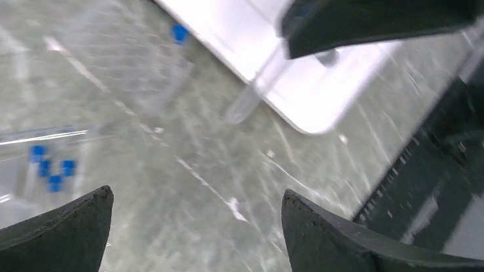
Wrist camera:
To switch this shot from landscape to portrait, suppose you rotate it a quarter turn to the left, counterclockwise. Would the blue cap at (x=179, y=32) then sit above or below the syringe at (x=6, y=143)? Above.
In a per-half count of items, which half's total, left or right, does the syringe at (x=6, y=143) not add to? Right.
